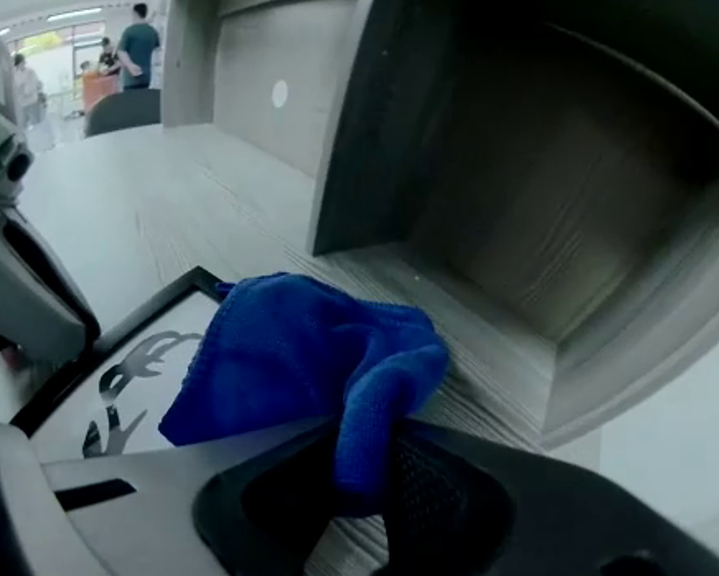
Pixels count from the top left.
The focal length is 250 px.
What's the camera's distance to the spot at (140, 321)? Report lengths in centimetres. 12.8 cm
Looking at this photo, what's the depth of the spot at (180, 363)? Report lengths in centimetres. 12.1 cm
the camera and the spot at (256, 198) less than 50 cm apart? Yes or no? Yes
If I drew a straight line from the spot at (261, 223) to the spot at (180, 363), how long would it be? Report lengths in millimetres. 172 mm
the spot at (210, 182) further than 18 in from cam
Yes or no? No
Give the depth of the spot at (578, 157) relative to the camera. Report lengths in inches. 6.2 in
